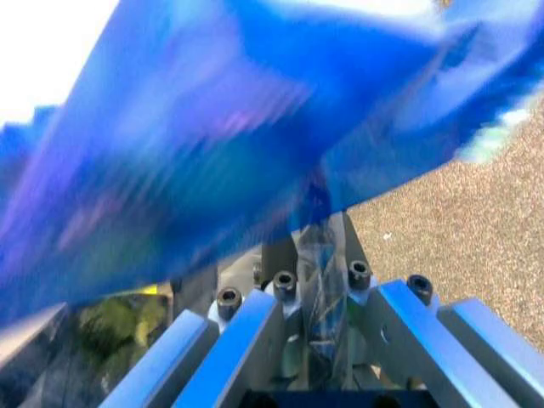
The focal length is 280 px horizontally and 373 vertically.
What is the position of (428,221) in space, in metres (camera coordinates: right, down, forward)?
(0.213, 0.015, 0.365)

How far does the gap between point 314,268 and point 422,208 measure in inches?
13.34

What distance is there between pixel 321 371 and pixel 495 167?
0.373 metres

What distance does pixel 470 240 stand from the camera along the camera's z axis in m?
0.335

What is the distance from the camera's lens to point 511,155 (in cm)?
33.3

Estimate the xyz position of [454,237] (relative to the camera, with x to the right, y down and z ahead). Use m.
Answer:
(0.234, 0.029, 0.345)

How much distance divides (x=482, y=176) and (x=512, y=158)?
34 millimetres

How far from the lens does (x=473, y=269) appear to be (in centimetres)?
32.7

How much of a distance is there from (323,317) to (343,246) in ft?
0.071

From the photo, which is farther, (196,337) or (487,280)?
(487,280)

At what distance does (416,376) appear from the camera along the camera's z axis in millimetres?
66

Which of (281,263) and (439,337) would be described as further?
(281,263)

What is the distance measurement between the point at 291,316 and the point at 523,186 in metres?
0.375

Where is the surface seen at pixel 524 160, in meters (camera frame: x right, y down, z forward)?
(0.305, -0.041, 0.325)

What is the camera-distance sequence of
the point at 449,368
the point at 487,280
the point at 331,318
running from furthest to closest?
the point at 487,280, the point at 331,318, the point at 449,368

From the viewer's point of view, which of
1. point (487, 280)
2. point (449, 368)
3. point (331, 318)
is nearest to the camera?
point (449, 368)

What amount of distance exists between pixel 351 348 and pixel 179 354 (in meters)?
0.056

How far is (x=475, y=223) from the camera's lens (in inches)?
13.23

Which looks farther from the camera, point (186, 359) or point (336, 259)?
point (336, 259)

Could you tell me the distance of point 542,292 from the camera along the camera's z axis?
0.948 ft

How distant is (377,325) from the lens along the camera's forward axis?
0.082m

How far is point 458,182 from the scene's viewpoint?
35.7 centimetres

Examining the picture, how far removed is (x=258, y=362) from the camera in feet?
0.237
